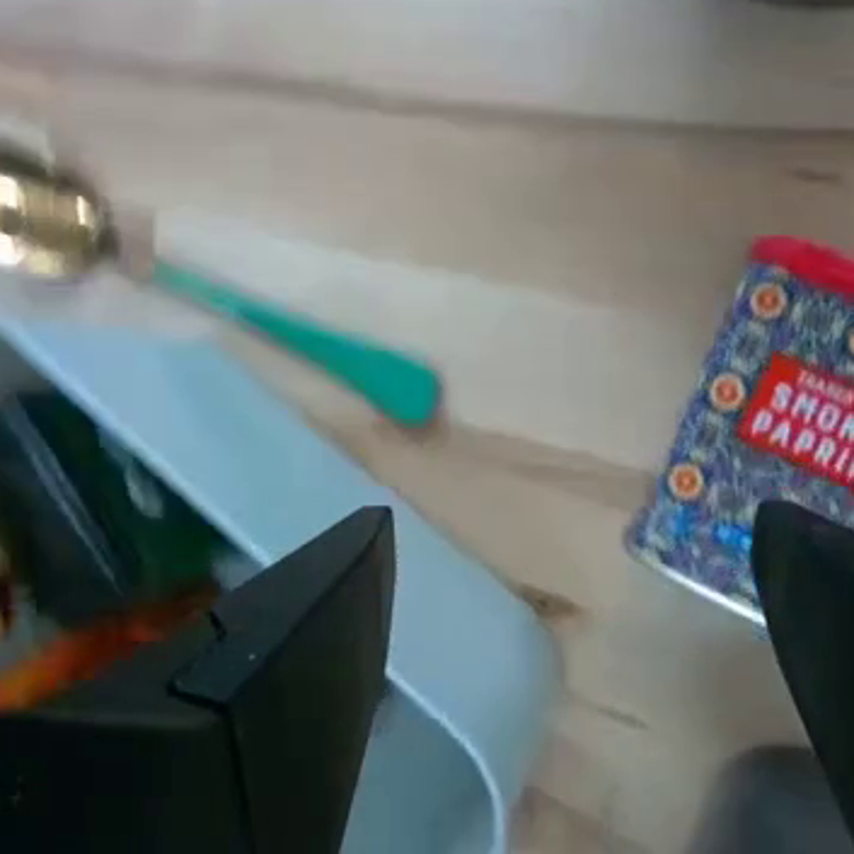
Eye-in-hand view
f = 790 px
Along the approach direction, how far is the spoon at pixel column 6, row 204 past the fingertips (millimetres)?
177 mm

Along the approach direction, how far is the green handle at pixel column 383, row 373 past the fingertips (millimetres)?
142 mm

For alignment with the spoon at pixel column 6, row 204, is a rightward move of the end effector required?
no

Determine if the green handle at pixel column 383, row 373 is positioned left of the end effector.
yes

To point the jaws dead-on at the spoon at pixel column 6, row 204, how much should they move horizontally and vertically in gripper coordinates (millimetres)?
left by 183 mm, up by 30 mm

